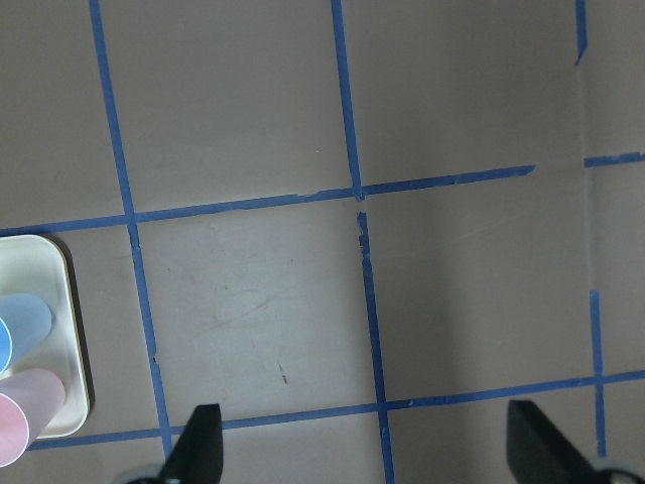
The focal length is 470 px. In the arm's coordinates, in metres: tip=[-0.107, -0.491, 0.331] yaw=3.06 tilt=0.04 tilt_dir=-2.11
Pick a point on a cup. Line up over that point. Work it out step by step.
Cup: at (32, 395)
Spot straight below the gripper: (334, 272)
Offset right in the picture ≈ -0.302 m
Offset up in the picture ≈ -0.108 m
Picture right, in the arm's axes = (cos(yaw), sin(yaw)) = (cos(3.06), sin(3.06)) = (-0.997, 0.082)
Picture up, in the arm's axes = (-sin(yaw), cos(yaw)) = (-0.082, -0.997)
Move = offset right × picture right + offset up × picture up = -0.302 × (-0.997, 0.082) + (-0.108) × (-0.082, -0.997) = (0.310, 0.083) m
Target = tip + move = (-0.107, -0.491) + (0.310, 0.083) = (0.203, -0.408) m
Length of the move = √(0.310² + 0.083²) = 0.321 m
Lined up before moving (within 0.02 m)? 0.321 ≥ 0.02, so no
